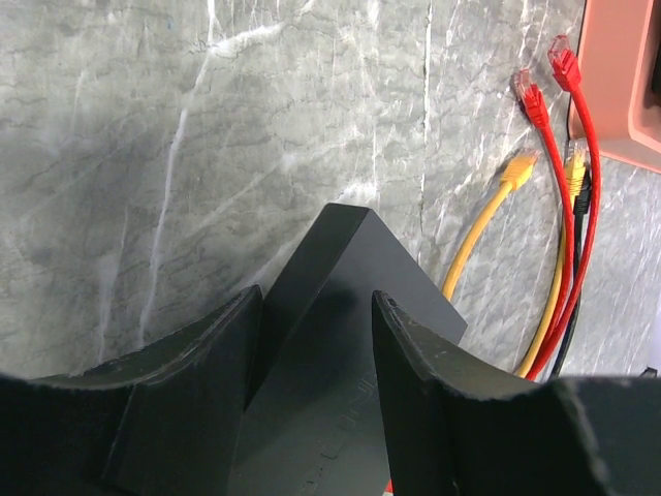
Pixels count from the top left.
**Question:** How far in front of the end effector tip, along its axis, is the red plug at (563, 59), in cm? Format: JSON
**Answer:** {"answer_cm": 18.4}

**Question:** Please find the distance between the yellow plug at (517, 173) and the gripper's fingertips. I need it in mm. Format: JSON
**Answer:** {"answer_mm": 165}

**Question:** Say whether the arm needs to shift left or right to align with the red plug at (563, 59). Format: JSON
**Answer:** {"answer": "right"}

